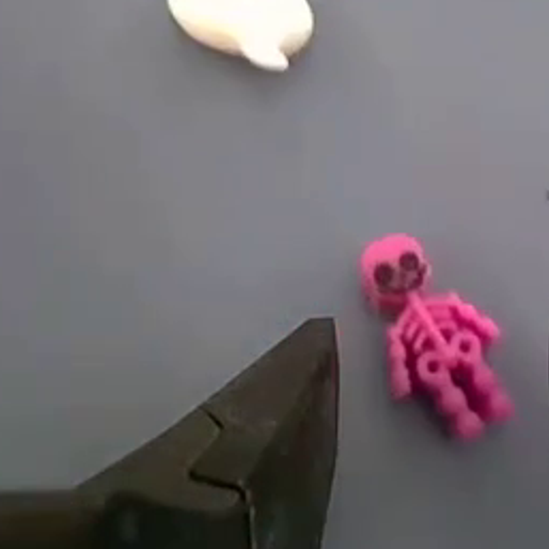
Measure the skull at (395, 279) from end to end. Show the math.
Real size ≈ 1.2 cm
Endpoints: (395, 236), (395, 308)
Size in pixels = 308 - 236 = 72 px
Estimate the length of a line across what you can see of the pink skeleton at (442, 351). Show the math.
Real size ≈ 3.4 cm
Endpoints: (412, 238), (465, 438)
Size in pixels = √((465 - 412)² + (438 - 238)²) = 207 px
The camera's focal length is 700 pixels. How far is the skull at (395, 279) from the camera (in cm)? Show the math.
Depth = focal length · real size / size in pixels = 700 · 1.2 / 72 = 11.7 cm
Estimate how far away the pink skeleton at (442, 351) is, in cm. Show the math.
Depth = focal length · real size / size in pixels = 700 · 3.4 / 207 = 11.5 cm
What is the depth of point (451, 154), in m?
0.137
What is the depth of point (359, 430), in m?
0.118
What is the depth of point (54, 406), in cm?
11.8
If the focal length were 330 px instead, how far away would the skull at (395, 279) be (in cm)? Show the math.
Depth = focal length · real size / size in pixels = 330 · 1.2 / 72 = 5.5 cm
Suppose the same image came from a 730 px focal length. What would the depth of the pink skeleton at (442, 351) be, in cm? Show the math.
Depth = focal length · real size / size in pixels = 730 · 3.4 / 207 = 12.0 cm
